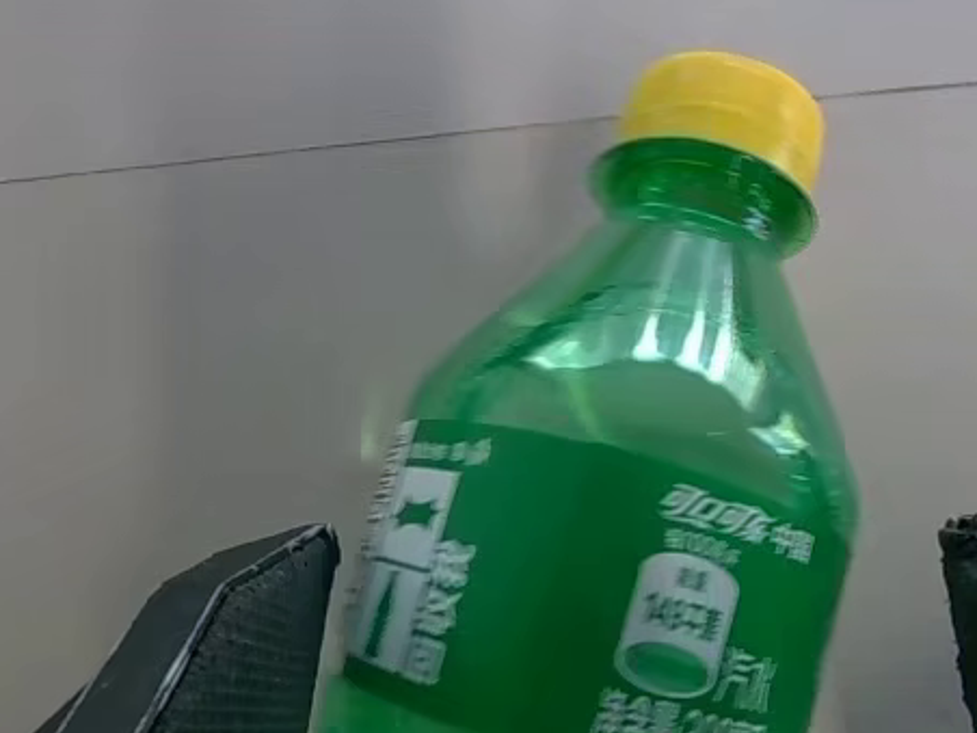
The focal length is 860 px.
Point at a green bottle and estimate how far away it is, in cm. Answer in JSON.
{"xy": [593, 636], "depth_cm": 8.7}
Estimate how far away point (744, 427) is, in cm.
9.4
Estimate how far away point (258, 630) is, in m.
0.078
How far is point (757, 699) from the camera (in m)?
0.091
